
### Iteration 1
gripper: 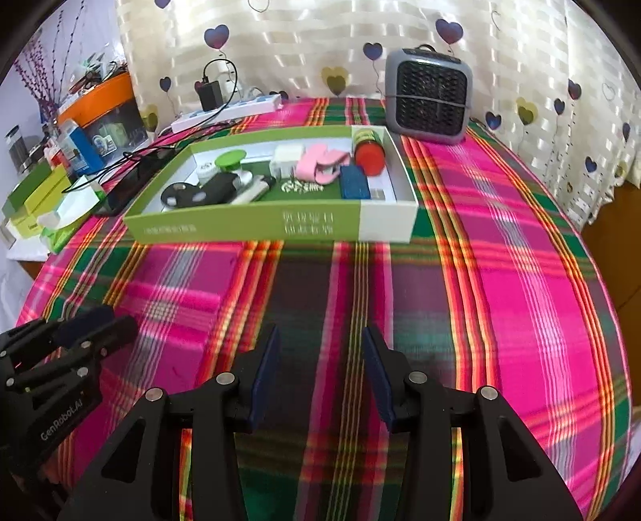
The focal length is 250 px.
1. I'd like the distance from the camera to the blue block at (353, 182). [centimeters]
19.0 cm
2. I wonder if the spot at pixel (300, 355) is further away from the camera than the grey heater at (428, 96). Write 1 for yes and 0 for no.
0
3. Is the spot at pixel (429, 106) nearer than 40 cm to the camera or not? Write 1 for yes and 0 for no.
1

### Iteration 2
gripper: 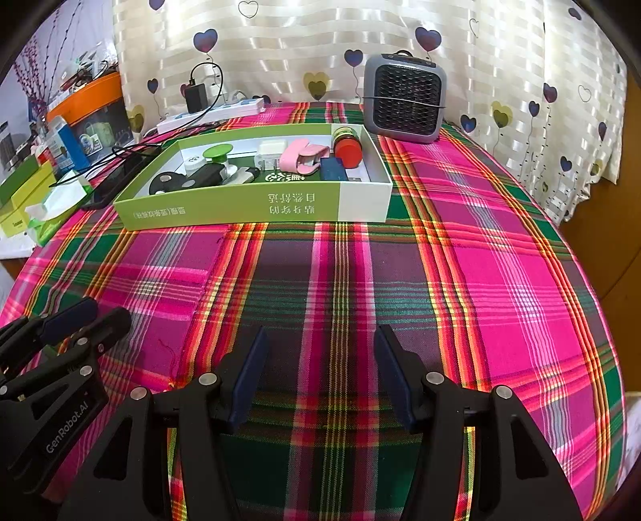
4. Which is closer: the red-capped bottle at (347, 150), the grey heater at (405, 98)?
the red-capped bottle
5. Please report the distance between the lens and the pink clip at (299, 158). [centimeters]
22.2 cm
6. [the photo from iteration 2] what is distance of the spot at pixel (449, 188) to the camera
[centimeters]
22.1 cm
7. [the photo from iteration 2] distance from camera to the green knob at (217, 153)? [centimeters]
21.3 cm
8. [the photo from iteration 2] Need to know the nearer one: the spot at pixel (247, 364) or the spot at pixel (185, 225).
the spot at pixel (247, 364)
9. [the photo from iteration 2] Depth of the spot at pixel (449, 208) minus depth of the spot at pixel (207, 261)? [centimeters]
4.0 cm
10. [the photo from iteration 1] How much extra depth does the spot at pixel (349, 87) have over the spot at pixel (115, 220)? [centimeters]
20.9 cm
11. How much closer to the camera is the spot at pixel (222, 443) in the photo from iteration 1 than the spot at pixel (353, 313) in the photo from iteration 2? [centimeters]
8.6 cm
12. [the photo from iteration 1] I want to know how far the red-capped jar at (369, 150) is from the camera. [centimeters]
20.5 cm
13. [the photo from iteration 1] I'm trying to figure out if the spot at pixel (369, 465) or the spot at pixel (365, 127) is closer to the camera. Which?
the spot at pixel (369, 465)
